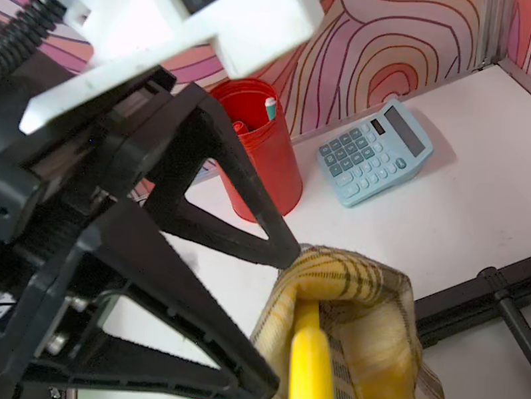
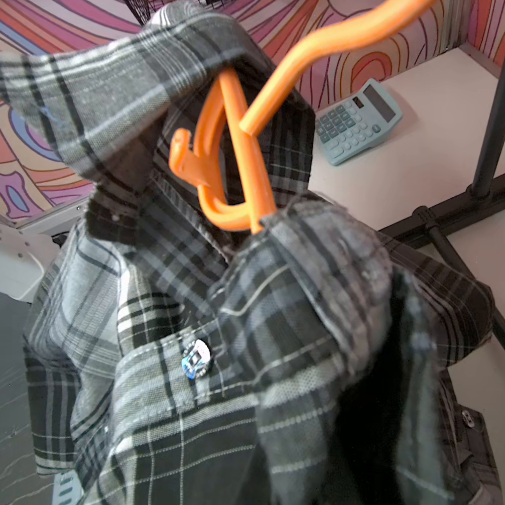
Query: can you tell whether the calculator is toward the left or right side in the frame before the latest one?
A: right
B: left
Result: A
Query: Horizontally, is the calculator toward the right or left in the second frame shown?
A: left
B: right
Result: B
